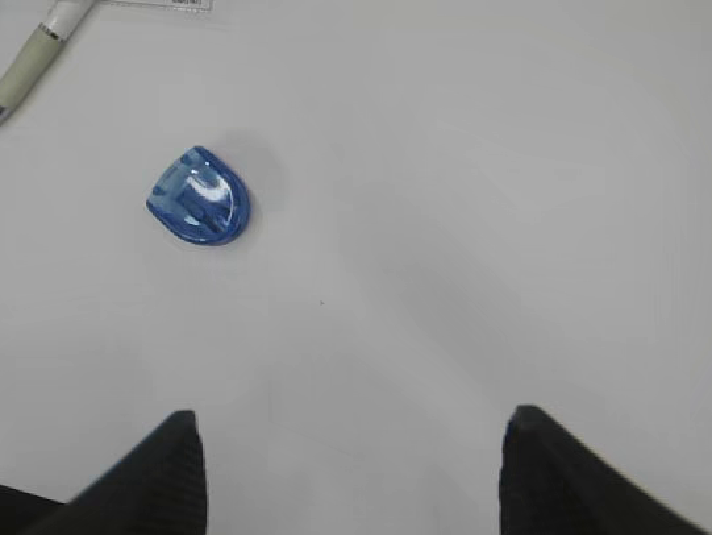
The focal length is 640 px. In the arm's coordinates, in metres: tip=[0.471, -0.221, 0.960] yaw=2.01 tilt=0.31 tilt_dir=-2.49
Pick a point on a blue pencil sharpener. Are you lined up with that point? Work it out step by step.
Blue pencil sharpener: pixel (199, 198)
Going straight down, the gripper lands at: (368, 302)
Error right in the picture: about -0.072 m
Error up in the picture: about 0.046 m
Picture right, in the arm's axes = (cos(yaw), sin(yaw)) = (cos(2.01), sin(2.01)) = (-0.425, 0.905)
Picture up, in the arm's axes = (-sin(yaw), cos(yaw)) = (-0.905, -0.425)
Move = error right * picture right + error up * picture up = -0.072 * (-0.425, 0.905) + 0.046 * (-0.905, -0.425) = (-0.011, -0.085) m
New position = tip + move = (0.471, -0.221) + (-0.011, -0.085) = (0.460, -0.306) m
Distance to move = sqrt((-0.011)^2 + (-0.085)^2) = 0.086 m
Lined up (within 0.02 m)? 0.086 >= 0.02, so no
